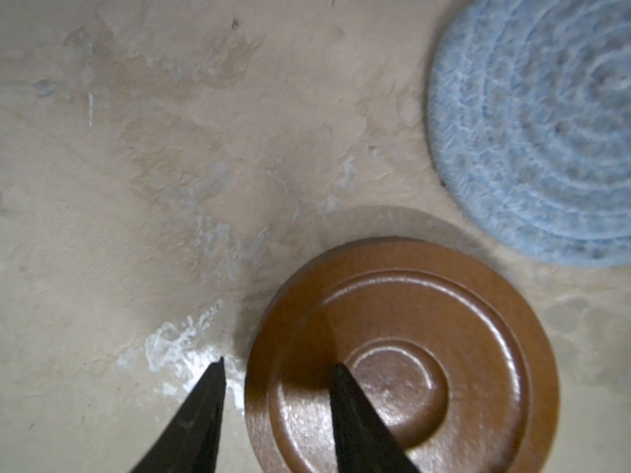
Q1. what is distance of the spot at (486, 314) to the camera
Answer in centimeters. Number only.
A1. 10.1

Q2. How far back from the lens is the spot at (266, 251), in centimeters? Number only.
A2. 10.2

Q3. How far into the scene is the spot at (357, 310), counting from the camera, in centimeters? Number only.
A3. 9.8

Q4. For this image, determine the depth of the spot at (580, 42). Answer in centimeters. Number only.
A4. 10.3

